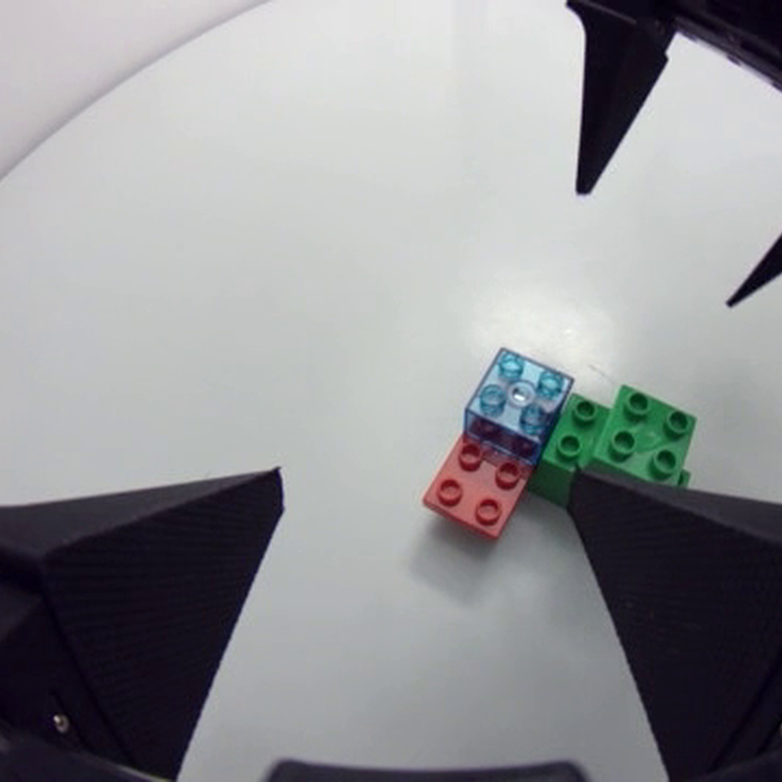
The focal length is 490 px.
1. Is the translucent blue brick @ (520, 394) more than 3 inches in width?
no
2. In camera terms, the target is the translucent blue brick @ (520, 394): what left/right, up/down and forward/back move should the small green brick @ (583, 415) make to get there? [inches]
0.9 inches to the left, then 0.3 inches up, then 0.1 inches forward
